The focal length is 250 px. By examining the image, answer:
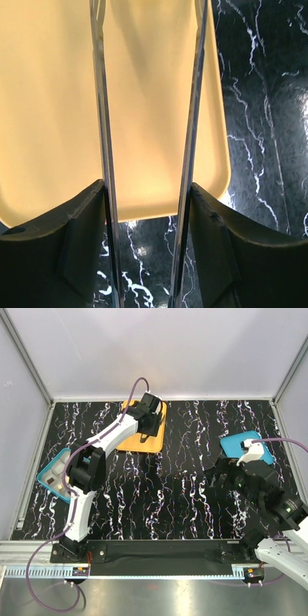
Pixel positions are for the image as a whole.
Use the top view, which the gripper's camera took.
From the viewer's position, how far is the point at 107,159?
22.5cm

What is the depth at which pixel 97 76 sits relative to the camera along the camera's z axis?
21.1 centimetres

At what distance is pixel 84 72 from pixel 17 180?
0.120m

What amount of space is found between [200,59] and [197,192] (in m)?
0.123

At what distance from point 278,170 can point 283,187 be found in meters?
0.017

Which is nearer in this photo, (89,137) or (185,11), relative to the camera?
(185,11)

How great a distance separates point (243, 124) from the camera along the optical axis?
0.216 meters

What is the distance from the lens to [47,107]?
219 millimetres

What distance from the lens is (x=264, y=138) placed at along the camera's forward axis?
21.8 cm

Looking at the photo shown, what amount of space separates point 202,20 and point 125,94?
0.083 metres

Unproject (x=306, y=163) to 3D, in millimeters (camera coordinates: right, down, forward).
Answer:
(135, 8, 220)

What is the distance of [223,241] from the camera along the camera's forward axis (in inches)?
2.96

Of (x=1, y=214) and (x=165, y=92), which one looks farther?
(x=1, y=214)

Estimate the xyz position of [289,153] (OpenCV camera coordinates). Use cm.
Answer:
(11.9, 0.0, 21.9)

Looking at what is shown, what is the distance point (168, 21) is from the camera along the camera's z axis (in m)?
0.198

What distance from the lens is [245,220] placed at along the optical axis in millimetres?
89
